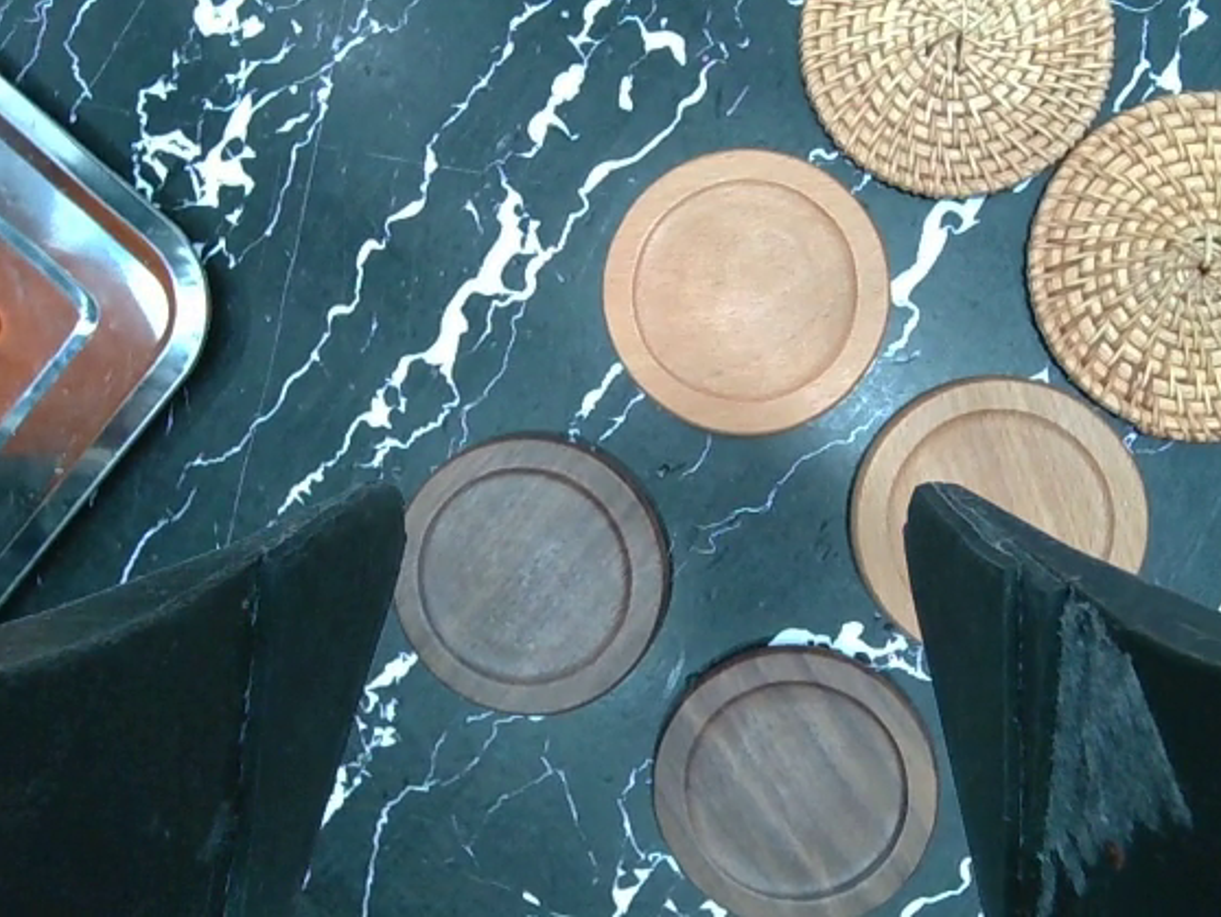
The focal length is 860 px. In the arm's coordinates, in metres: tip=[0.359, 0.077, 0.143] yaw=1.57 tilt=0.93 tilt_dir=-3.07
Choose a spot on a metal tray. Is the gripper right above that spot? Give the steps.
Metal tray: pixel (101, 287)
Going straight down, the gripper lands at: (700, 470)
Offset right in the image ≈ -0.203 m
Offset up in the image ≈ 0.060 m
Image right, in the arm's axes = (cos(yaw), sin(yaw)) = (cos(1.57), sin(1.57)) = (0.001, 1.000)
Image up, in the arm's axes = (-sin(yaw), cos(yaw)) = (-1.000, 0.001)
Move = offset right · image right + offset up · image up = -0.203 · (0.001, 1.000) + 0.060 · (-1.000, 0.001) = (-0.060, -0.203) m
New position = tip + move = (0.359, 0.077) + (-0.060, -0.203) = (0.299, -0.126) m
Distance to move = √((-0.060)² + (-0.203)²) = 0.212 m
Lined up (within 0.02 m)? 0.212 ≥ 0.02, so no
